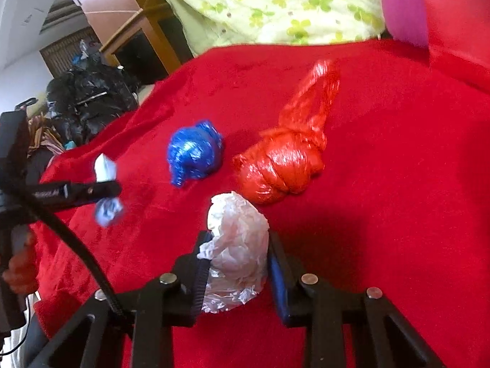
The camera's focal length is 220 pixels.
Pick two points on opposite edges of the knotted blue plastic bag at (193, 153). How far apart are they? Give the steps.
Actual span ≈ 6.6 cm
Endpoints: (184, 127), (203, 178)
Span in pixels = √((203 - 184)² + (178 - 127)²) = 54 px
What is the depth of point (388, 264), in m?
0.103
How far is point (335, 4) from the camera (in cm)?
55.1
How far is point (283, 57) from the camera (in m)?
0.509
